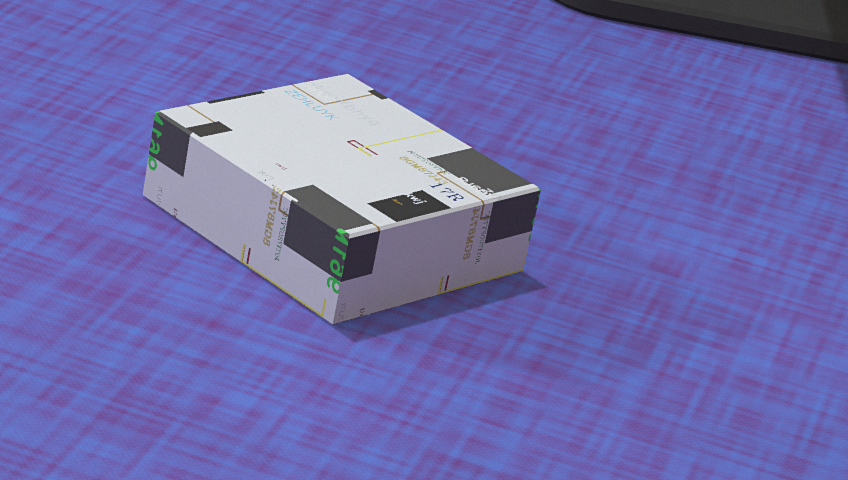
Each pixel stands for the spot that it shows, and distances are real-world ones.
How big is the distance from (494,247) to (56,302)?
12.6cm

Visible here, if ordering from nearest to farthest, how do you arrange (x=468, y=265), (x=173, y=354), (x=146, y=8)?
(x=173, y=354), (x=468, y=265), (x=146, y=8)

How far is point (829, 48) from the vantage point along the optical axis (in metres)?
0.96

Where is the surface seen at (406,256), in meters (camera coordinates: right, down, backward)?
(-0.005, 0.004, -0.728)

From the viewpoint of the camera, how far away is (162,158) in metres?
0.76

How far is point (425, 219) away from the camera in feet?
2.38

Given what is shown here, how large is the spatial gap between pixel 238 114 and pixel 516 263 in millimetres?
89

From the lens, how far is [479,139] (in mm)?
848

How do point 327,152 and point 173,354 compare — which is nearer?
point 173,354

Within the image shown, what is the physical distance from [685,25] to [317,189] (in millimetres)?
270

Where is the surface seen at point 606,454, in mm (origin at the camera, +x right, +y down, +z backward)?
(46, 54, -685)

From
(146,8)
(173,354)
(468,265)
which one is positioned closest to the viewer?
(173,354)

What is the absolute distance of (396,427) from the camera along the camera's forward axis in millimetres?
678

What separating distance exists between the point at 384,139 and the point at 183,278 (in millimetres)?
76

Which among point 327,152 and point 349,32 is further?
point 349,32

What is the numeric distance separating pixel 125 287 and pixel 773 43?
330mm

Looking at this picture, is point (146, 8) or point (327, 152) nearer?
point (327, 152)

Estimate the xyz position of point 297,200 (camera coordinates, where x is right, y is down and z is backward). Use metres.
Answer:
(-0.034, -0.010, -0.721)

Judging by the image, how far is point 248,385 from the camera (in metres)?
0.68

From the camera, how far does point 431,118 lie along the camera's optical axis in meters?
0.86

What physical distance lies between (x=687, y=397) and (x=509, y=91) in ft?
0.64

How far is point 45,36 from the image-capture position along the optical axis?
2.817 feet

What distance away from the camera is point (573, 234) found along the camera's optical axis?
798 mm
